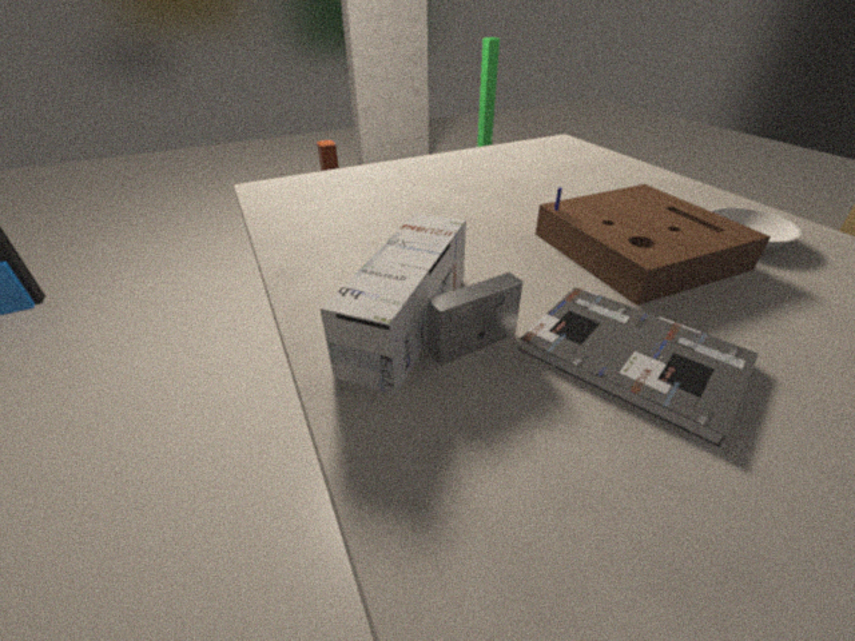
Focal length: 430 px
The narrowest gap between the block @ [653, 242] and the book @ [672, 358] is 25 mm.
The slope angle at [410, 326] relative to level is 90°.
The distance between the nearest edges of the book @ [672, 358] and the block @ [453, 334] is 13 mm.
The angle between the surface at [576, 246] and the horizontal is 90°.
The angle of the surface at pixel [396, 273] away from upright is 90°.
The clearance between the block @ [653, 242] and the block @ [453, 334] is 144 mm.
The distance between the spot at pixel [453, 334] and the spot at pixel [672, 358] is 192 mm.
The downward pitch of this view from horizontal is 37°.
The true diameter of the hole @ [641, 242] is 29 mm.
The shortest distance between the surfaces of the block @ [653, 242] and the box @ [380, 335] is 145 mm.
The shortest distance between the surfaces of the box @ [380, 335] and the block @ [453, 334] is 7 mm.
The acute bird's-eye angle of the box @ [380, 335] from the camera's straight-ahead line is 21°.
